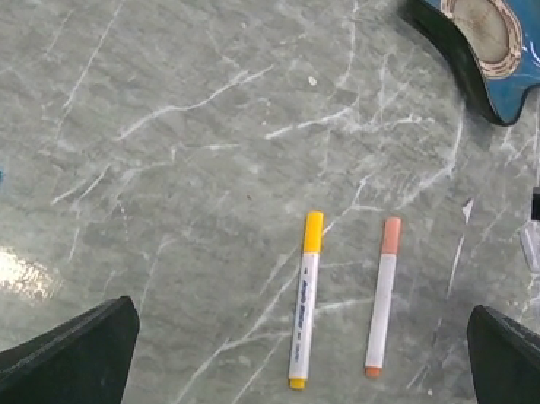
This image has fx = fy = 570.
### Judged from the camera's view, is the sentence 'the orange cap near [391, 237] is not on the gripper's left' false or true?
True

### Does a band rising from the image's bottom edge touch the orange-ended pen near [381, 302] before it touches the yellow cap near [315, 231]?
Yes

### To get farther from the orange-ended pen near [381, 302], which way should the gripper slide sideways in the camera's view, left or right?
Left

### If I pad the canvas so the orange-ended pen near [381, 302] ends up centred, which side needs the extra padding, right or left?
Right

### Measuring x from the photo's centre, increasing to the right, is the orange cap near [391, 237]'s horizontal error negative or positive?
Positive

